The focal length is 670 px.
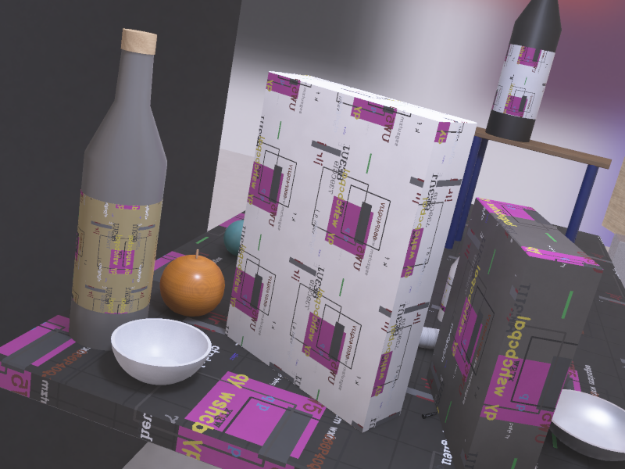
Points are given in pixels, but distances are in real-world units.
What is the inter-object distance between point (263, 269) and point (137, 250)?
12.6cm

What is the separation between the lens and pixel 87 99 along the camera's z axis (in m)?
1.147

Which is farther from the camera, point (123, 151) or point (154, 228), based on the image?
point (154, 228)

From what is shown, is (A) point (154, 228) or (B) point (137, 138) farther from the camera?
(A) point (154, 228)

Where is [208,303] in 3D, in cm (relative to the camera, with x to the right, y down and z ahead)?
(-11.4, 7.6, 73.8)

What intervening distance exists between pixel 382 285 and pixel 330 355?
95 millimetres

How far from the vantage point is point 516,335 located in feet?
1.716

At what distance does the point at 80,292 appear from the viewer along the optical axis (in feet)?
2.116

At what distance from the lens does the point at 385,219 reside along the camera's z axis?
56.5 centimetres

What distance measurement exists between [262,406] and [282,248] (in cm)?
15.0

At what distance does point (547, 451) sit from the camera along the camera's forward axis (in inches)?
25.05

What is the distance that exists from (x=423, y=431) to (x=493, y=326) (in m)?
0.141

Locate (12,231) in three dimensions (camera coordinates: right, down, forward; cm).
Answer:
(-46.8, -0.4, 104.8)

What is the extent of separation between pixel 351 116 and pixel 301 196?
96mm

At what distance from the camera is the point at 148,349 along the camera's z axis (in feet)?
2.157

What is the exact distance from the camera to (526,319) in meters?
0.519

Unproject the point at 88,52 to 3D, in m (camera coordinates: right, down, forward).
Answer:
(-0.371, -0.301, 1.114)

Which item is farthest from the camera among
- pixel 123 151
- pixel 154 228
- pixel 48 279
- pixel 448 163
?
pixel 48 279

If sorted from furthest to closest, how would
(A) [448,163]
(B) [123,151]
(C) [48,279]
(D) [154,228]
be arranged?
1. (C) [48,279]
2. (D) [154,228]
3. (B) [123,151]
4. (A) [448,163]

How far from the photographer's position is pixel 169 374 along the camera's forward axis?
1.943ft

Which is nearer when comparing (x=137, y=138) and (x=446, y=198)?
(x=446, y=198)

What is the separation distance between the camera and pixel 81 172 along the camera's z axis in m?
1.186

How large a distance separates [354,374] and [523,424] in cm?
14.9
